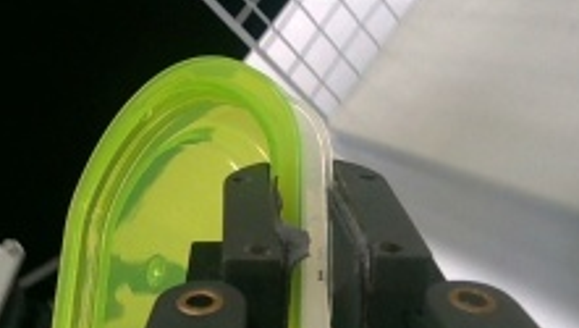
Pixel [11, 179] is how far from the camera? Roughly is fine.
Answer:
About 109 centimetres.
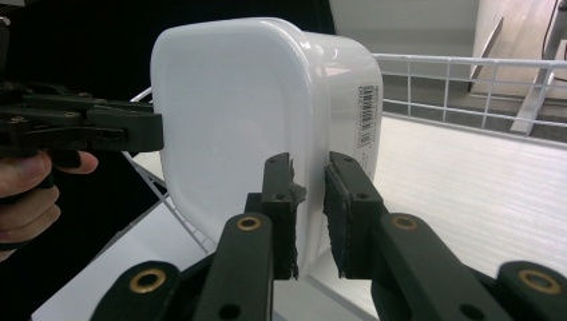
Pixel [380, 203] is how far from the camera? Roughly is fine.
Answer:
About 8 centimetres.
